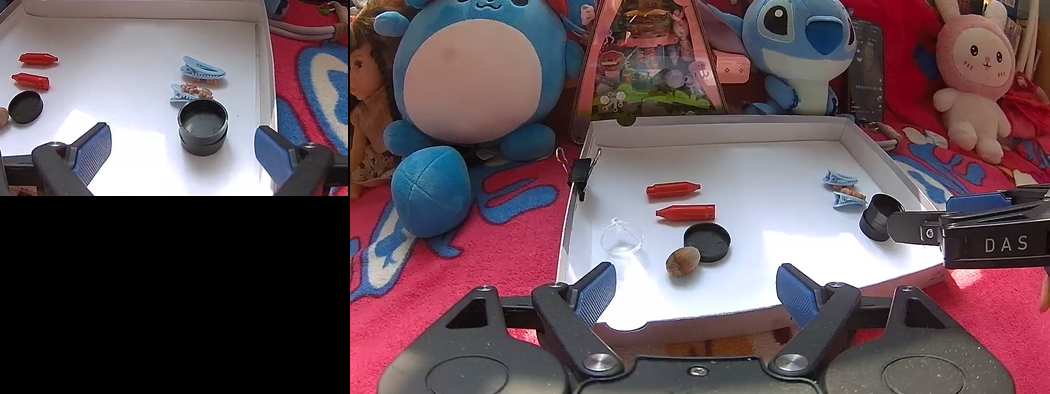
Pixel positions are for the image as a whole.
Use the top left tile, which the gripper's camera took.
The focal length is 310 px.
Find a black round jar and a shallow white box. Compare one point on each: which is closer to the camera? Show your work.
Black round jar: pixel (203, 126), depth ≈ 21.5 cm
Shallow white box: pixel (148, 8), depth ≈ 33.4 cm
Comparison: 21.5 < 33.4
Closer to the camera: black round jar
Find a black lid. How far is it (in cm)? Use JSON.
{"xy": [24, 107], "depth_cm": 24.6}
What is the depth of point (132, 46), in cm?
30.8
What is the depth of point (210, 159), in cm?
21.1
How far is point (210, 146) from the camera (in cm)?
20.4
